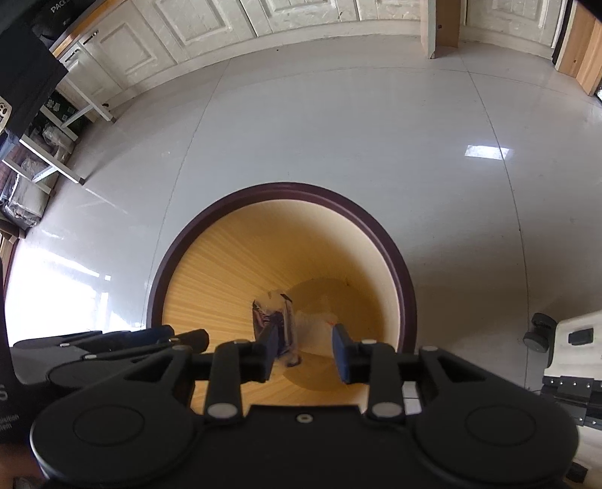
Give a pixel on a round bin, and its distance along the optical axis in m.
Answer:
(398, 271), 0.199 m

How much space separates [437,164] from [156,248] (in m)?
0.652

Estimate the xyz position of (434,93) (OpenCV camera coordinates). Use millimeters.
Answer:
(312, -412, 545)

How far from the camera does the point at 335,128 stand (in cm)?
57.8

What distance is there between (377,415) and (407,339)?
0.464 ft

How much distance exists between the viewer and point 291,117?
24.47 inches

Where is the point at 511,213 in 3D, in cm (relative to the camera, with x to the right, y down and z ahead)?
(38.7, -9.2, 42.4)

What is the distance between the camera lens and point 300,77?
0.668 m

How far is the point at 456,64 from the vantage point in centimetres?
56.1

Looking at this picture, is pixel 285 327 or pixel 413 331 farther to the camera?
pixel 285 327

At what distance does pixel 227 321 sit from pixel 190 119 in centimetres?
68.7

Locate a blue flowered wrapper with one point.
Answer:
(272, 321)

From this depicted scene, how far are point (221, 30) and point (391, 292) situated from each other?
100.4 cm

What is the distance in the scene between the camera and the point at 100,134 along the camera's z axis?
3.110ft

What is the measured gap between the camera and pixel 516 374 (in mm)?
345

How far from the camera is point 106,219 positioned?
71.0 cm

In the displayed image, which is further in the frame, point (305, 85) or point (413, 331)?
point (305, 85)

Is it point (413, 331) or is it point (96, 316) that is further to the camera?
point (96, 316)

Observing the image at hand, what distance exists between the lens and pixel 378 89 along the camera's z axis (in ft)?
1.927
